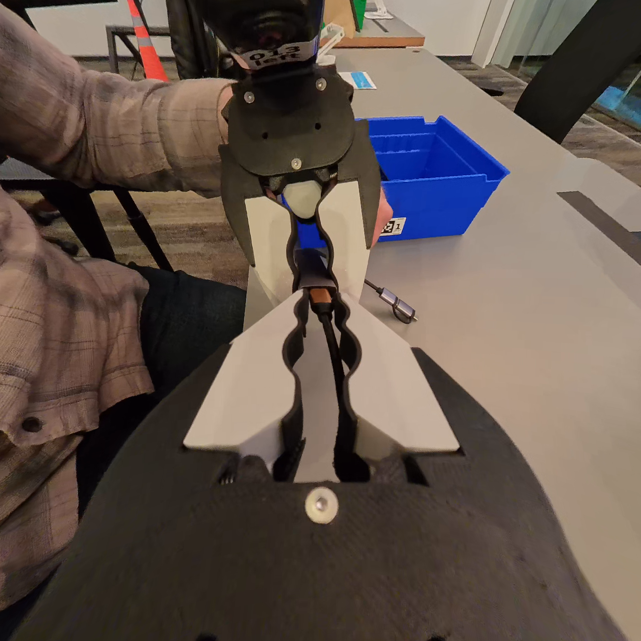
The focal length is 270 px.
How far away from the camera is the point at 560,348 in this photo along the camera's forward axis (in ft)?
1.022

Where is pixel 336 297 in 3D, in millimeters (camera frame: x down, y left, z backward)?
(-11, -7, -125)

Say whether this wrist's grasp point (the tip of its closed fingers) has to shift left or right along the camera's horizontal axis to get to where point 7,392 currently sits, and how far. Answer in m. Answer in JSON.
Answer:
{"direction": "left", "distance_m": 0.196}

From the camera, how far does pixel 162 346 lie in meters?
0.330

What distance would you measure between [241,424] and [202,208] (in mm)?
1916

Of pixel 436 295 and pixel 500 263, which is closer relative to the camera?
pixel 436 295

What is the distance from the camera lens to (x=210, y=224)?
62.59 inches

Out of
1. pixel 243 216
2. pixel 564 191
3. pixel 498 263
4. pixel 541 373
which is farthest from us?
pixel 564 191

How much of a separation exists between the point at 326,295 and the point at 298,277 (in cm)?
2.7

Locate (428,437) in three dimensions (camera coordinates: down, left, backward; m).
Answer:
(0.029, -0.026, -0.066)

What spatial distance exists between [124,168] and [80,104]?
63 millimetres

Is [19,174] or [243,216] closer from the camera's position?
[243,216]

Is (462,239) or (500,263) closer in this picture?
(500,263)

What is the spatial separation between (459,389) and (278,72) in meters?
0.180

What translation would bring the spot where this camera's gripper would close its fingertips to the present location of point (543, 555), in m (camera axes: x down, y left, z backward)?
(0.056, -0.039, 0.105)

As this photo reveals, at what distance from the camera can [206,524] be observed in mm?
47

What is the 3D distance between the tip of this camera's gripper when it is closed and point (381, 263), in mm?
267

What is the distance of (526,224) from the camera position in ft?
1.498

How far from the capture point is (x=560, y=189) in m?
0.529

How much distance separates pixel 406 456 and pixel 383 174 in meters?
0.461

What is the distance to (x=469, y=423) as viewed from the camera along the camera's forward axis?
69 mm

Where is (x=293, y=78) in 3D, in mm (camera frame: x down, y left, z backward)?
(-133, 15, -147)

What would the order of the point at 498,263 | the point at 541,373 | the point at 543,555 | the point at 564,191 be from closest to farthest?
the point at 543,555 < the point at 541,373 < the point at 498,263 < the point at 564,191

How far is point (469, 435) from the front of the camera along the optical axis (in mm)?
66

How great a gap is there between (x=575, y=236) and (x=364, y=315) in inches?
20.97

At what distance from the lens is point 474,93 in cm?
91.1

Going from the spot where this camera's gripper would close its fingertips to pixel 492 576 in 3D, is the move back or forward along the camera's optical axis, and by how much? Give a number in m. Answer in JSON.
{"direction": "back", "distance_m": 0.111}
